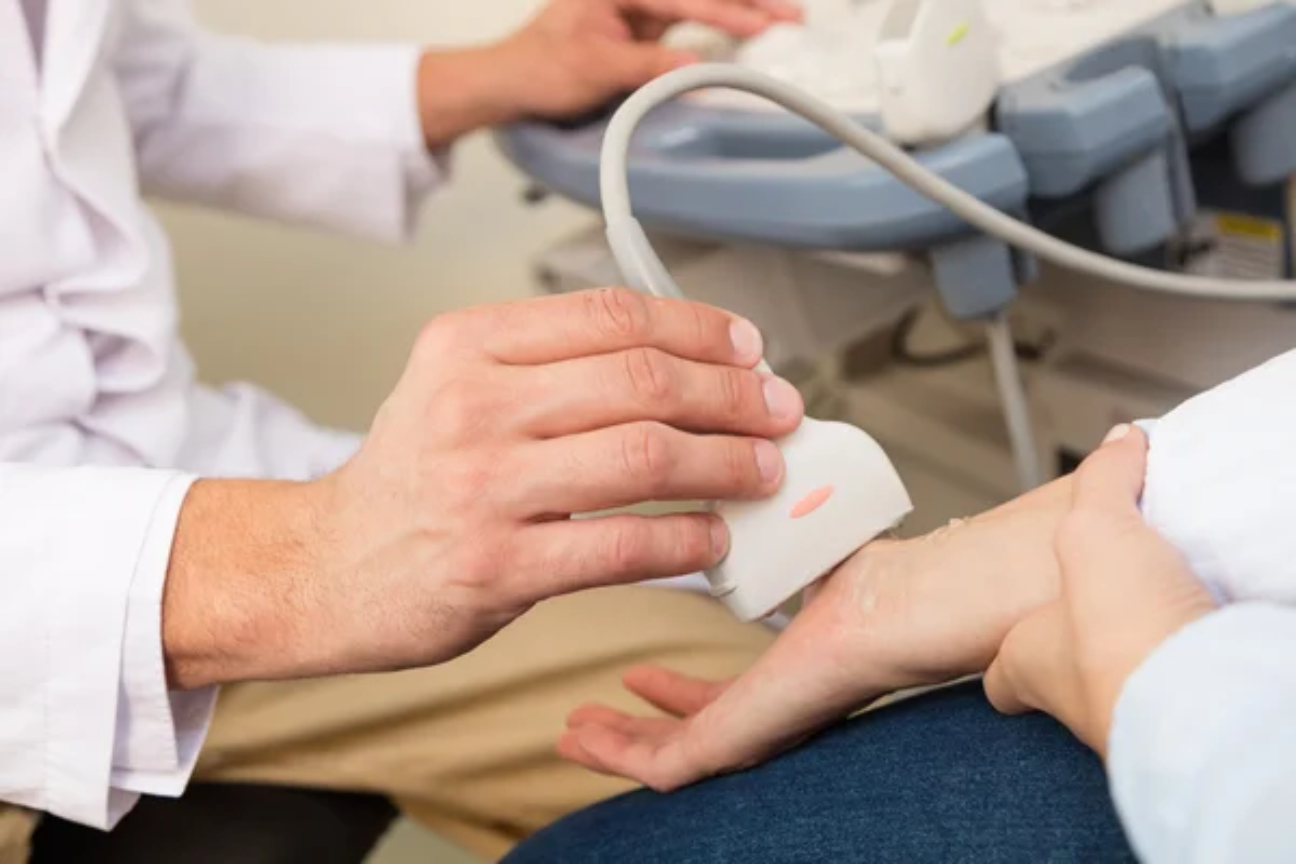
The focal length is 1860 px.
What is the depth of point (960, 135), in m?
0.583
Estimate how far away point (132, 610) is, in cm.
53.0
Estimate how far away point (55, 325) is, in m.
0.638
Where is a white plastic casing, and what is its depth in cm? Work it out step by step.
Location: (808, 517)
Edge pixels: (724, 601), (880, 448)
Apparent size = √((880 - 724)² + (601 - 448)²) = 219 px
True size ≈ 6.0 cm
Depth = focal length · true size / apparent size = 1860 · 6.0 / 219 = 51.0 cm
